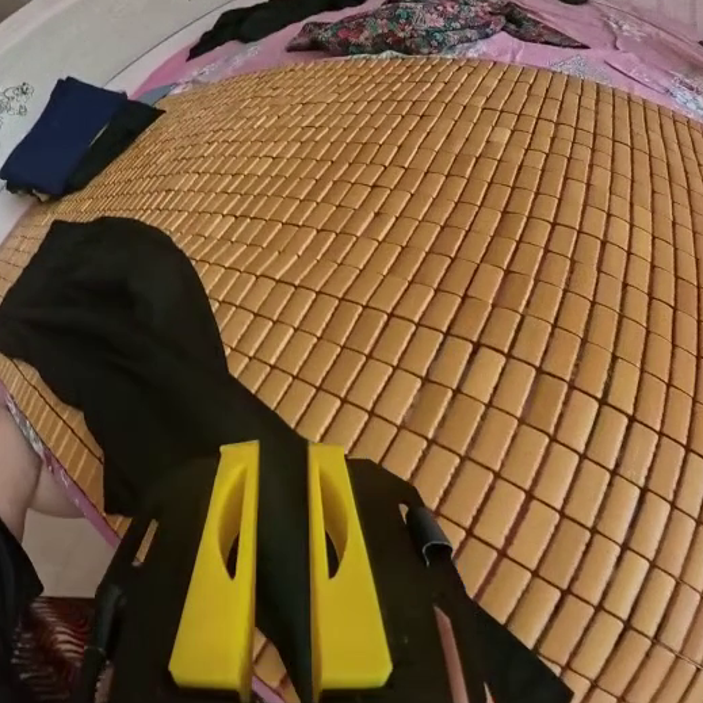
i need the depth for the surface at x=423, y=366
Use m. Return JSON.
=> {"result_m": 0.279}
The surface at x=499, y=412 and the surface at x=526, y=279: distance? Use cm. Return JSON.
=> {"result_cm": 12.0}
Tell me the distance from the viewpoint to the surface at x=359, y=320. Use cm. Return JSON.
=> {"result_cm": 31.5}
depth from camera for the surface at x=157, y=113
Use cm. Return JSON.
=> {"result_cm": 80.6}
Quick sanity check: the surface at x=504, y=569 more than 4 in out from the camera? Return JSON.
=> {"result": true}
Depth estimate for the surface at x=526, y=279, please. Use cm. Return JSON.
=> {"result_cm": 29.9}
